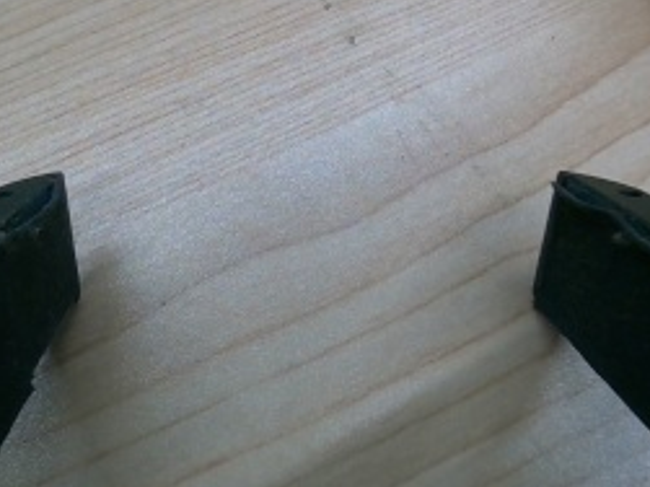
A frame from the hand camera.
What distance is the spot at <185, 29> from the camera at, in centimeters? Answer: Around 11.8 cm.
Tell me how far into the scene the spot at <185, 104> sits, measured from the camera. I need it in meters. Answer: Around 0.111 m.
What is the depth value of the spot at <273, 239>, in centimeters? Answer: Around 10.2 cm.
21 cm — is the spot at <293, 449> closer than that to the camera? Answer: Yes.
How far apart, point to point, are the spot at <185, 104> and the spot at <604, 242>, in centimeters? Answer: Around 7.8 cm.
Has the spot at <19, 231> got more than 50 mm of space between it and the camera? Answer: Yes.
